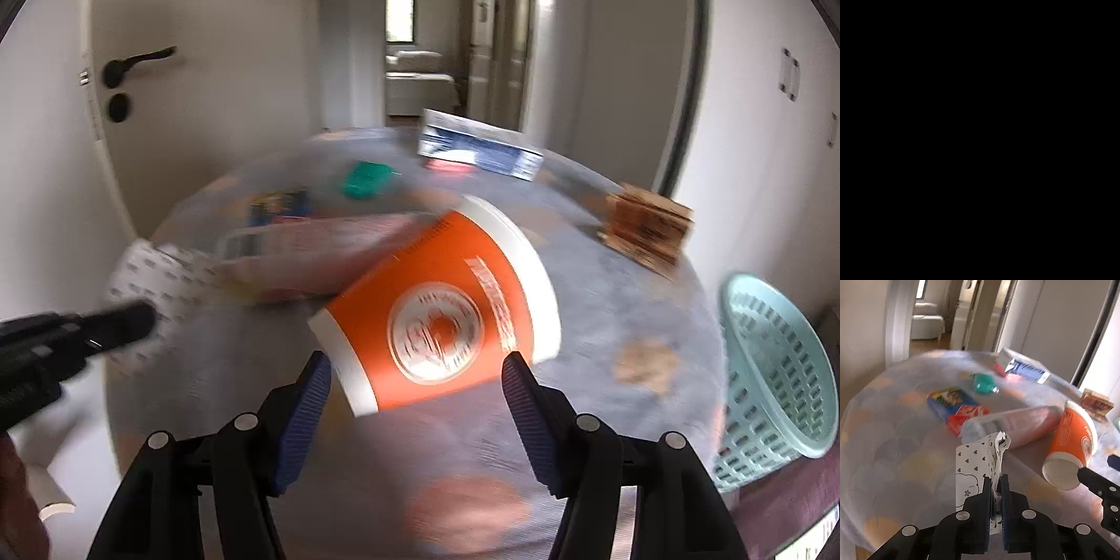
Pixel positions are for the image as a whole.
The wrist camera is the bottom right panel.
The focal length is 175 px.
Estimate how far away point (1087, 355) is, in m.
0.65
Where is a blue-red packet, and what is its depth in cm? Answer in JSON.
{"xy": [954, 407], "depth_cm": 23.6}
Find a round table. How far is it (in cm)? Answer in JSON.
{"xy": [889, 454], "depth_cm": 17.3}
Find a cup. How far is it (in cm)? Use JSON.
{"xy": [1072, 443], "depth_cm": 19.0}
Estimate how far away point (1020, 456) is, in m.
0.23
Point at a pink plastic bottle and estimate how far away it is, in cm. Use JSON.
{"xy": [1016, 426], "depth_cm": 20.0}
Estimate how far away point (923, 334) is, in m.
2.95
